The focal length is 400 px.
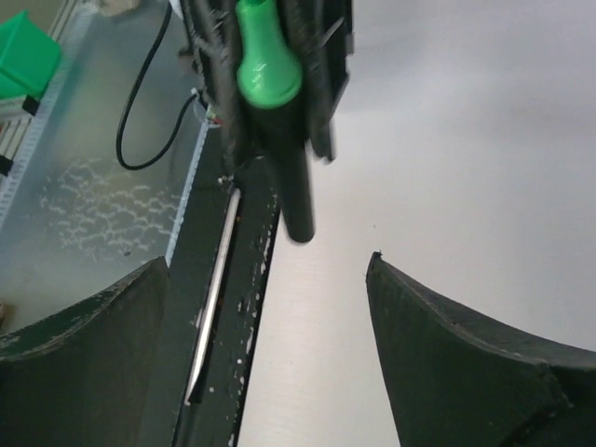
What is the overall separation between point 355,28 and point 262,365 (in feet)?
1.364

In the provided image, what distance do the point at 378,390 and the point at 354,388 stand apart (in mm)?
20

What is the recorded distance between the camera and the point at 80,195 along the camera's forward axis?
1.826 feet

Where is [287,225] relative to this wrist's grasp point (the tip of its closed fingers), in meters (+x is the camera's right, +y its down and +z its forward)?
(0.007, -0.016, 0.010)

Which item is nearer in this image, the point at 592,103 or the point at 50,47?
the point at 592,103

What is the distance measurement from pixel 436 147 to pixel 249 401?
1.000 ft

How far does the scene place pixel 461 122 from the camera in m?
0.410

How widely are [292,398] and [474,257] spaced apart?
0.661 ft

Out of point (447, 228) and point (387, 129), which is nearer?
point (447, 228)

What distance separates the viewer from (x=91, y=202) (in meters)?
0.542

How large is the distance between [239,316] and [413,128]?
0.865ft

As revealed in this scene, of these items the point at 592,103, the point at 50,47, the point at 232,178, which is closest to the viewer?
the point at 592,103

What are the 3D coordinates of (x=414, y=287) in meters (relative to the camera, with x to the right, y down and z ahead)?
(0.033, 0.018, 0.117)

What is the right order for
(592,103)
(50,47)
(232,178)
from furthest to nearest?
(50,47) > (232,178) > (592,103)

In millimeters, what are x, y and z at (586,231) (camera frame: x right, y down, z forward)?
(232, 6, 337)

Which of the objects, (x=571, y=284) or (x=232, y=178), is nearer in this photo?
(x=571, y=284)

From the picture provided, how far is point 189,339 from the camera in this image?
0.411 m

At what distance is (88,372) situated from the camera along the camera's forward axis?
0.264ft

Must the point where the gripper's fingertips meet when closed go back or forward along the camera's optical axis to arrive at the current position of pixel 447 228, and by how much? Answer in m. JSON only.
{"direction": "forward", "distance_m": 0.224}

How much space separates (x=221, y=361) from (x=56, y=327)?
331 mm

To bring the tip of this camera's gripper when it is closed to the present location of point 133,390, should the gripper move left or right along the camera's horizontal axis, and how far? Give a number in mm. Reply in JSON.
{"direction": "left", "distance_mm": 34}

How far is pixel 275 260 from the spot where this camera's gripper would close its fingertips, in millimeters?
270

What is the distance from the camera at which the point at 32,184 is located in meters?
0.608

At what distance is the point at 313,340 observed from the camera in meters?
0.372

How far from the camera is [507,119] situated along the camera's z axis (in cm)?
39.7

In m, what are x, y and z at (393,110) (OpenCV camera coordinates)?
(0.103, -0.123, 0.443)

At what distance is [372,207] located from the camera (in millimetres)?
406
